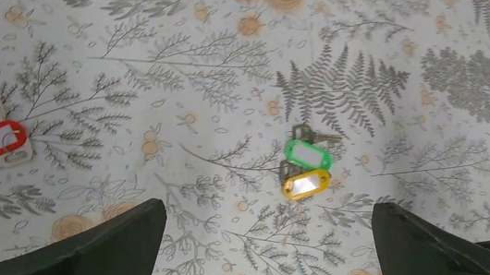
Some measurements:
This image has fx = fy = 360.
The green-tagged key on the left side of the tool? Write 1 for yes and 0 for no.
0
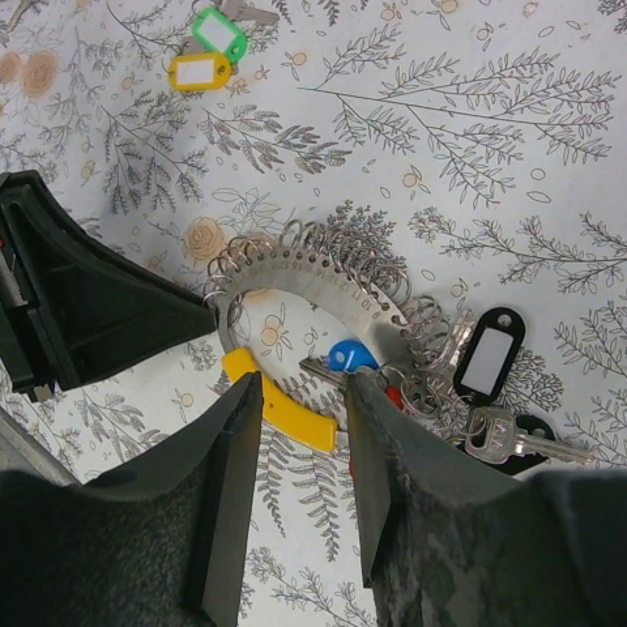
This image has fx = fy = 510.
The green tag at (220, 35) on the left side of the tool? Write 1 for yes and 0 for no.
1
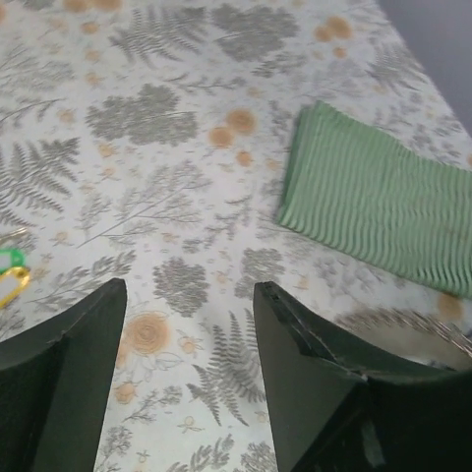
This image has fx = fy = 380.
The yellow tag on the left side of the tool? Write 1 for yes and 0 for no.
1
